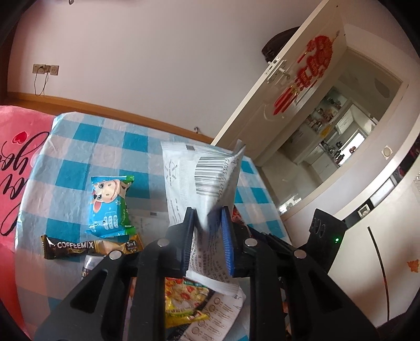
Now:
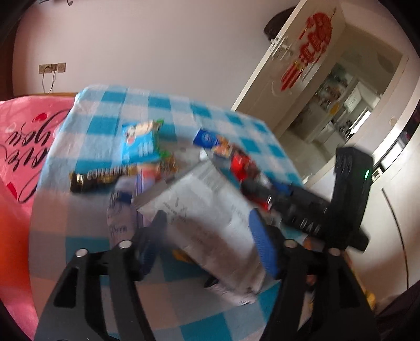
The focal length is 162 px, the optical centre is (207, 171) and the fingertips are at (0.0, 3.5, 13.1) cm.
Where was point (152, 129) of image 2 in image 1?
[118, 194]
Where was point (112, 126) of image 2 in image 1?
[81, 176]
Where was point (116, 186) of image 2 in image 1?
[85, 264]
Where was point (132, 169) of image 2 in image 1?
[98, 244]
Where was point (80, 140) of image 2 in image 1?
[49, 193]
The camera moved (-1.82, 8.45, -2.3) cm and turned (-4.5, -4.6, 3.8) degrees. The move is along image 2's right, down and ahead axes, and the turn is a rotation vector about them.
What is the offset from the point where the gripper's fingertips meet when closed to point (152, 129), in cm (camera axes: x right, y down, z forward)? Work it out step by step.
Match in image 1: (118, 194)
Lens distortion: too large to triangulate
Depth ≈ 22.2 cm
Right of the camera ≈ -8.2 cm
Down from the camera ≈ -6.2 cm
Offset = (right, down, depth) - fingertips = (-8.2, -6.2, 22.2) - (0.0, 3.5, 13.1) = (-8.2, -9.7, 9.1) cm
Between the fingers? no
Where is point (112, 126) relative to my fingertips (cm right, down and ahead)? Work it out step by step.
Match in image 1: (81, 176)
Lens distortion: too large to triangulate
Depth ≈ 24.3 cm
Right of the camera ≈ -16.9 cm
Down from the camera ≈ -8.0 cm
Offset = (right, down, depth) - fingertips = (-16.9, -8.0, 24.3) - (0.0, 3.5, 13.1) = (-16.9, -11.5, 11.2) cm
Between the fingers? no
